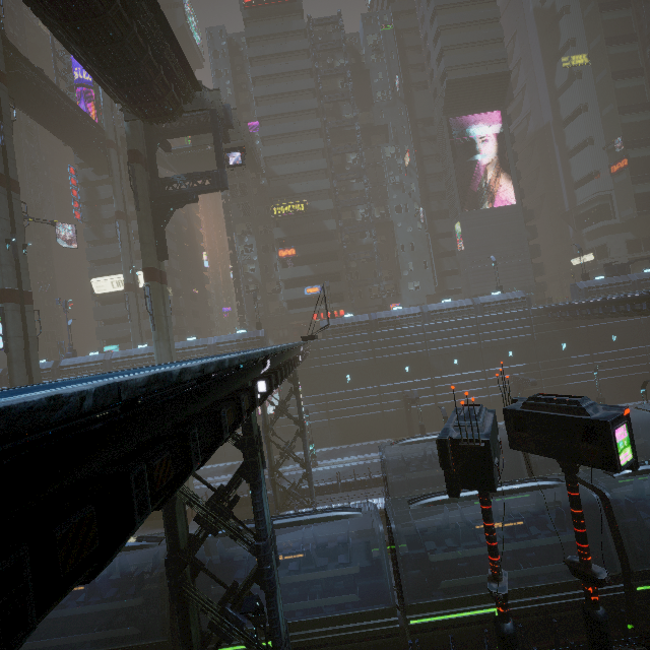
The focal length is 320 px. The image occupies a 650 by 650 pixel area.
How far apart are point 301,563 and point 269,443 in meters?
11.0

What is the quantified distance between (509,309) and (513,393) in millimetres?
9396

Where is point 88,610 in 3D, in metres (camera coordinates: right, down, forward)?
(-8.86, 10.73, 12.20)

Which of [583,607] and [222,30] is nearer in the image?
[583,607]

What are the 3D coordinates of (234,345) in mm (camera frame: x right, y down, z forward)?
(-10313, 2362, 36875)

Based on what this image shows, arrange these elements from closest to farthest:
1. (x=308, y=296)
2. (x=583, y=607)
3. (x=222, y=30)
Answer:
(x=583, y=607) → (x=308, y=296) → (x=222, y=30)

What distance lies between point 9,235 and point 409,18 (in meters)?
62.9

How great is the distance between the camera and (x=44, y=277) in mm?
58625

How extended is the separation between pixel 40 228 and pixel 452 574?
3118 inches

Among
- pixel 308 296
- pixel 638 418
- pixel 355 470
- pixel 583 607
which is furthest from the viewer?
pixel 308 296

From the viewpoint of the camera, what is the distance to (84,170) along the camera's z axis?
49.2 metres

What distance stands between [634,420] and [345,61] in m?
55.5

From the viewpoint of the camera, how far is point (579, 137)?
5838 centimetres

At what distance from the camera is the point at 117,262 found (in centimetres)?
4997

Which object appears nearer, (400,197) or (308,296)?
(308,296)

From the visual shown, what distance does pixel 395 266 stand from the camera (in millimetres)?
52688

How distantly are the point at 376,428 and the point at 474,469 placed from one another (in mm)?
29656

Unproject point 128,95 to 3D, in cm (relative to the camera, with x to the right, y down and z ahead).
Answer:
(-1160, -1352, 1919)

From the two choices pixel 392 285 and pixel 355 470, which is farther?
pixel 392 285

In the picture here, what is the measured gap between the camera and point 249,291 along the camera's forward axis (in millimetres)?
47969

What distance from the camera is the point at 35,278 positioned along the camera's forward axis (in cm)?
5738

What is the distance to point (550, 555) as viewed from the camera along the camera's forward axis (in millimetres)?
13562

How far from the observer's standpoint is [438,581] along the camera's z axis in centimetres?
1365
